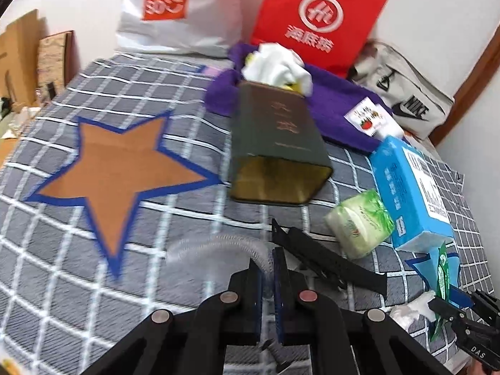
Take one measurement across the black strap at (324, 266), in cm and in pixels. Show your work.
Physical span ≈ 2.7 cm
Opposite edges: (318, 278), (332, 251)
Span in pixels = sqrt((332 - 318)^2 + (278 - 251)^2) = 30 px
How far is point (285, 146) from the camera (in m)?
0.166
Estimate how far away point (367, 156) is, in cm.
31.8
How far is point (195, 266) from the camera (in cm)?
15.3
